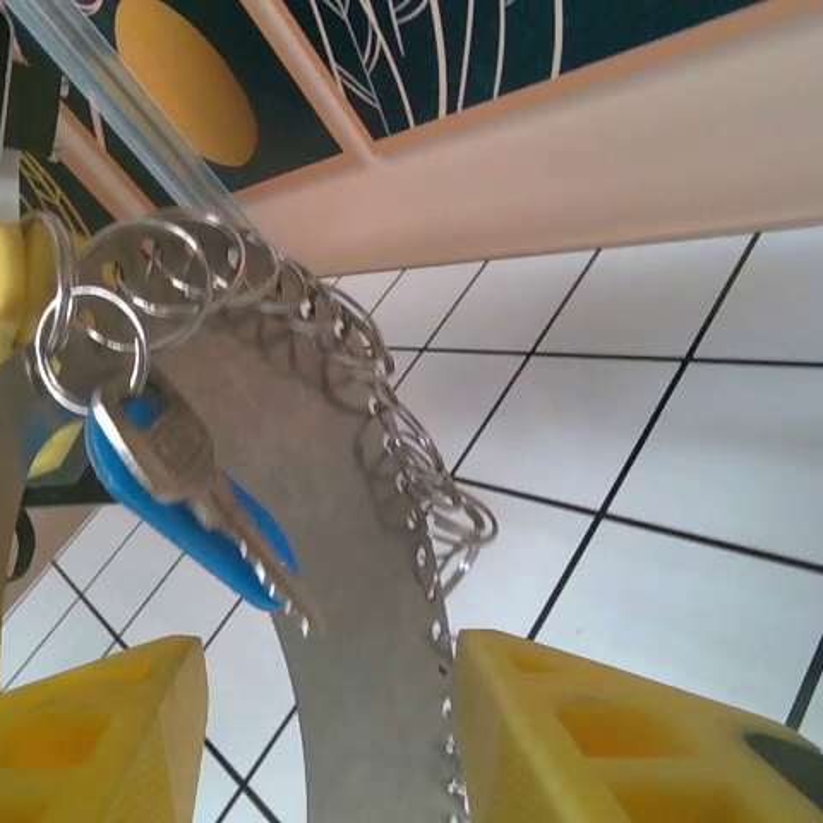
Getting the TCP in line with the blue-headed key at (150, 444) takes 2.5 cm left and 2.7 cm up.
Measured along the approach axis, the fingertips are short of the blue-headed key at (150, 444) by 1.4 cm.
